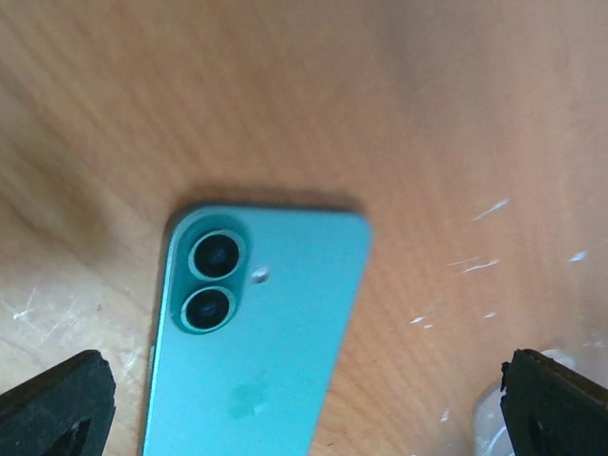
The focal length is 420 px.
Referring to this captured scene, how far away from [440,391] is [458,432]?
0.174 ft

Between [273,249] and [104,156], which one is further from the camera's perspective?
[273,249]

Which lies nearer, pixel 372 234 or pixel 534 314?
pixel 372 234

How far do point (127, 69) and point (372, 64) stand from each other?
72 millimetres

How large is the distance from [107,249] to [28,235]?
0.75 inches

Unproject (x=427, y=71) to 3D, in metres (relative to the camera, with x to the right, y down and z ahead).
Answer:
(0.042, -0.053, 0.139)

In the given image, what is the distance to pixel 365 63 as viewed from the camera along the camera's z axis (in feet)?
0.42

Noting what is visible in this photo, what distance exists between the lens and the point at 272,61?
0.11 meters

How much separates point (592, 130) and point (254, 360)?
0.19 metres

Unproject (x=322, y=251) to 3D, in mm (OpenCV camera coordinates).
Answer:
(7, 8, 147)

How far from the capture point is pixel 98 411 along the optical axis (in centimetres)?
8.9

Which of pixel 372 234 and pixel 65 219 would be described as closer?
pixel 65 219

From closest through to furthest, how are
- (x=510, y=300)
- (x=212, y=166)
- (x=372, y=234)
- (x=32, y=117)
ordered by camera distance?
1. (x=32, y=117)
2. (x=212, y=166)
3. (x=372, y=234)
4. (x=510, y=300)

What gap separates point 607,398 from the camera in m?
0.07

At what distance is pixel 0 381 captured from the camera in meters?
0.11

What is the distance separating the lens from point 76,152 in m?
0.10

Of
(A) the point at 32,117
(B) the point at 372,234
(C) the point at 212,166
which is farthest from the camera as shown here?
(B) the point at 372,234

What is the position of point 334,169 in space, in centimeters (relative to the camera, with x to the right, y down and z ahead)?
(1.0, -1.9, 13.8)

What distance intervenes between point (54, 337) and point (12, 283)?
20 mm

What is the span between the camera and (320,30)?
4.59 inches

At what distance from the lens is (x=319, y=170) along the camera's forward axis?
0.444 ft

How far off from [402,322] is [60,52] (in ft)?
0.53

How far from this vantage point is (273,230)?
134 mm
